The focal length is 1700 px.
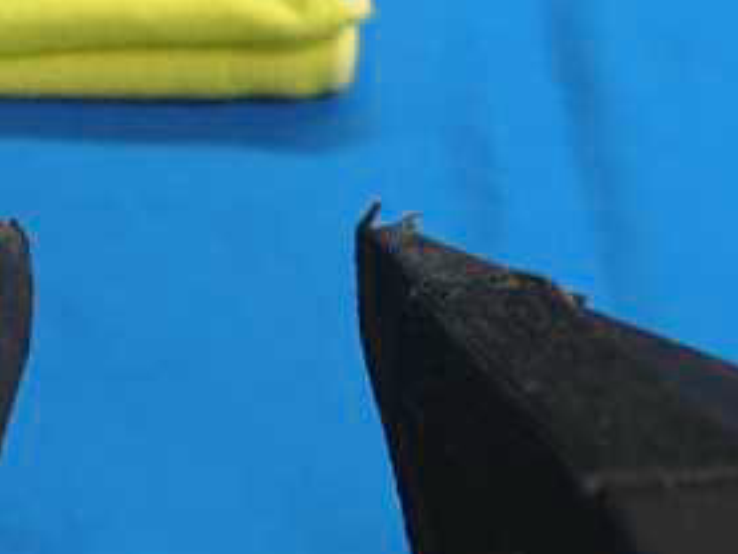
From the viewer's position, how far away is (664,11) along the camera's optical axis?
43.5 centimetres

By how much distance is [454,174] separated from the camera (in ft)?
1.301

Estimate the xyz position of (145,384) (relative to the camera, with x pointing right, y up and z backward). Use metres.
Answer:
(-0.047, -0.023, -0.357)

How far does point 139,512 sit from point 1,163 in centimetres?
10.0

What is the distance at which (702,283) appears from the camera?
378mm

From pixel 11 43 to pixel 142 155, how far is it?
4.2 cm

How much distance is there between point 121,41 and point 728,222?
0.478 ft

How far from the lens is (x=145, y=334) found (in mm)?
365

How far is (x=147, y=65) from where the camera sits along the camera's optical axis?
40.2 cm

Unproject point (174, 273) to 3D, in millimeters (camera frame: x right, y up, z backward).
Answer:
(-43, 1, -375)

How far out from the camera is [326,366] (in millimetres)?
363

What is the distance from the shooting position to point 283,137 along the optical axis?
1.323 ft

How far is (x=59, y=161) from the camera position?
0.395 meters

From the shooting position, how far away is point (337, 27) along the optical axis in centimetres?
39.6

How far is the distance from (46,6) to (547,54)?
12.3 centimetres

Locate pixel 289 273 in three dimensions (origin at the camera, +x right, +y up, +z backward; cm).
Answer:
(-1.8, 0.1, -37.7)

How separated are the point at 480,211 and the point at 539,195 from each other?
14 mm

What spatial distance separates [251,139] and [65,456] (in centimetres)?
9.6
